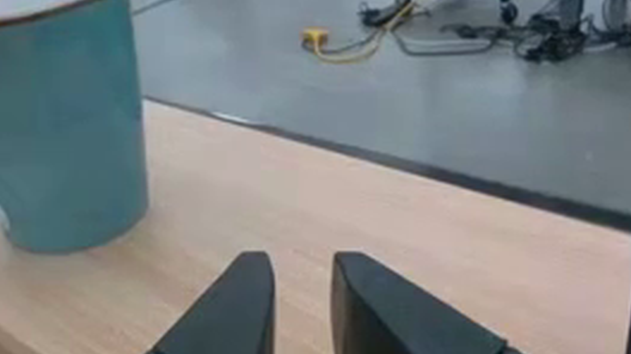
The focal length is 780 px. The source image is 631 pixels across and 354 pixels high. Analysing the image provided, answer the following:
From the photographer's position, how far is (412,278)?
1.044 feet

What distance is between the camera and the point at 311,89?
8.926 feet

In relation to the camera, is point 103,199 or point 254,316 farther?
point 103,199

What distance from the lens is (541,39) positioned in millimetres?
2881

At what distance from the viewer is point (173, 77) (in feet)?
9.59

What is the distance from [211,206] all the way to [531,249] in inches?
5.80

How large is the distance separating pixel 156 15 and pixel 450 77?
1576 millimetres

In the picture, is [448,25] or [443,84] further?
[448,25]

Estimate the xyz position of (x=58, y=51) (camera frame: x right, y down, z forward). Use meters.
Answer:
(-0.110, -0.054, 0.321)

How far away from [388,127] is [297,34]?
94.5 centimetres

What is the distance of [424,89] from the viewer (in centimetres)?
263.9

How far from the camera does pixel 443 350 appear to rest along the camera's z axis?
0.08 meters

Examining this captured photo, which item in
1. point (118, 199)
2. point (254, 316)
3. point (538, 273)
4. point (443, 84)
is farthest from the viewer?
point (443, 84)

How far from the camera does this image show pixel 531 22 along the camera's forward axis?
2.97 meters

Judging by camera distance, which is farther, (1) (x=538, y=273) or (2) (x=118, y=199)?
(2) (x=118, y=199)

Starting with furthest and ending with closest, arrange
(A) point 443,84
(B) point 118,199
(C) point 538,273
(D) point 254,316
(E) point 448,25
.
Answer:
(E) point 448,25
(A) point 443,84
(B) point 118,199
(C) point 538,273
(D) point 254,316

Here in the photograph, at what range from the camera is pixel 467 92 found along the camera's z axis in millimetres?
2594

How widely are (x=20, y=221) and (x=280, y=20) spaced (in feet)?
10.16

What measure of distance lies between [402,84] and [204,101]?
2.261 ft

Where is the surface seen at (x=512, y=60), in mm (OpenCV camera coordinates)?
(675, -405, 2777)

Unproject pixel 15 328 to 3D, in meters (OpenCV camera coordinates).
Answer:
(-0.120, 0.061, 0.301)

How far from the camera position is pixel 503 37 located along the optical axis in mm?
2964

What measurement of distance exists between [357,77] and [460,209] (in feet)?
7.99
